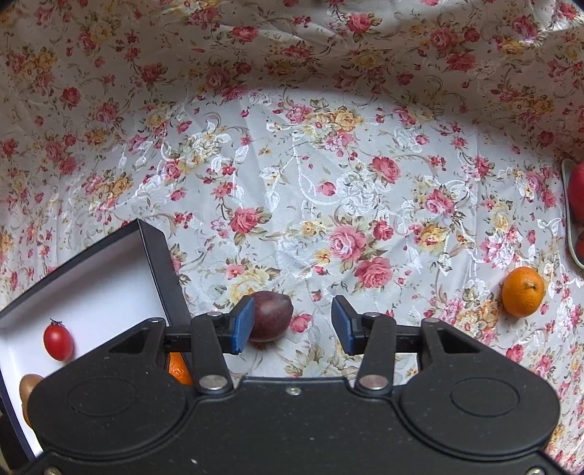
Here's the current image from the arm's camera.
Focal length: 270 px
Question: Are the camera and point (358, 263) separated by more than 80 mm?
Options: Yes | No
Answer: Yes

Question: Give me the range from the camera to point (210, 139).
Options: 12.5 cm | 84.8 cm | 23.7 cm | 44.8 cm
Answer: 23.7 cm

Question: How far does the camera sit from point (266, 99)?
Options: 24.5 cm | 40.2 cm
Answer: 24.5 cm

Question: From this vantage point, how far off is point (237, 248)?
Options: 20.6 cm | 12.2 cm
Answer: 20.6 cm

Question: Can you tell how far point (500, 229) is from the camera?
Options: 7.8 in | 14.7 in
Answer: 7.8 in

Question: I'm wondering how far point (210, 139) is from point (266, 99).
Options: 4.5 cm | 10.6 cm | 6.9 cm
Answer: 6.9 cm

